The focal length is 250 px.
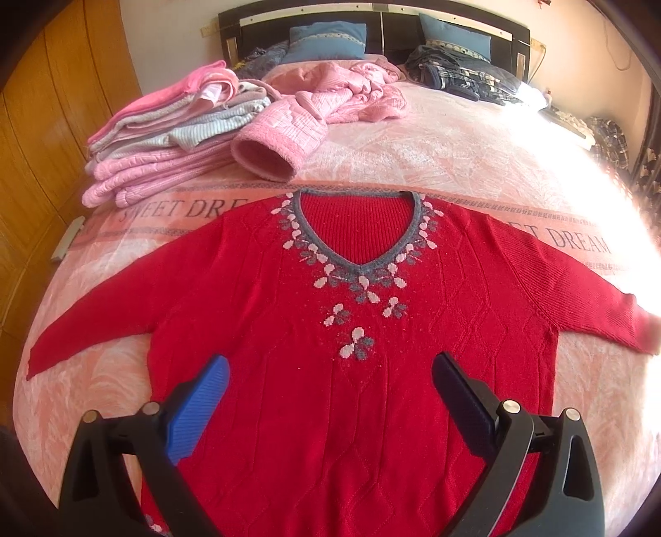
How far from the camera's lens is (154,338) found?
22.3 centimetres

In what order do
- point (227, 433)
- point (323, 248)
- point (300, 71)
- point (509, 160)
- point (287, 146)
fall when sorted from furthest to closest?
point (300, 71) → point (509, 160) → point (287, 146) → point (323, 248) → point (227, 433)

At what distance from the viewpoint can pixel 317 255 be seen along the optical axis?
11.00 inches

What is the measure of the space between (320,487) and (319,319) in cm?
15.2

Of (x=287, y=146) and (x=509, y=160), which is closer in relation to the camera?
(x=287, y=146)

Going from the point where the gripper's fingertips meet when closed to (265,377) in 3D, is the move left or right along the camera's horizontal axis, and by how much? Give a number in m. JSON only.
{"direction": "left", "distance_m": 0.056}

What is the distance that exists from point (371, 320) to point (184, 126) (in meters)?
0.458

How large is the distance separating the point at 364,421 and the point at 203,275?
23.4 centimetres

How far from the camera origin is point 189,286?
26.6cm

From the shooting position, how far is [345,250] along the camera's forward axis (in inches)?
11.08

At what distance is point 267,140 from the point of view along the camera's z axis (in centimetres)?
31.8

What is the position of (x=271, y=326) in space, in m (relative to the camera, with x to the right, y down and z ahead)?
(-0.056, 0.043, 0.233)

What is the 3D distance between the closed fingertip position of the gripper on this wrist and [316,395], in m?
0.089

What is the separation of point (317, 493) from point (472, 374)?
168mm

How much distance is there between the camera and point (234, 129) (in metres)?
0.373

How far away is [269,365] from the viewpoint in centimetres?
21.1

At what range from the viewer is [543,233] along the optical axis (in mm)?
289

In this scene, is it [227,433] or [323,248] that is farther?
[323,248]

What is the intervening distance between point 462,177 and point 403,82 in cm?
81.7

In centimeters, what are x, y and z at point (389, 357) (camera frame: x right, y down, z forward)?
(5.2, 6.6, 20.8)

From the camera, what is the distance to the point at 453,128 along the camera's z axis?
50.0 centimetres

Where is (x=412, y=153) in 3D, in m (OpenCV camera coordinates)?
(0.156, -0.239, 0.416)

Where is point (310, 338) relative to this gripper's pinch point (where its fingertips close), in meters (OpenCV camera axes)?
(-0.017, 0.017, 0.093)

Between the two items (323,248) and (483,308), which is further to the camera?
(323,248)

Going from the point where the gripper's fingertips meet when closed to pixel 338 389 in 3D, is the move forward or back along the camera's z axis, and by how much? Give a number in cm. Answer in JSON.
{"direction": "forward", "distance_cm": 6.5}

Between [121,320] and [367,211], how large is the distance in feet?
1.173

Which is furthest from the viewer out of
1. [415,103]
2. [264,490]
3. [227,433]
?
[415,103]
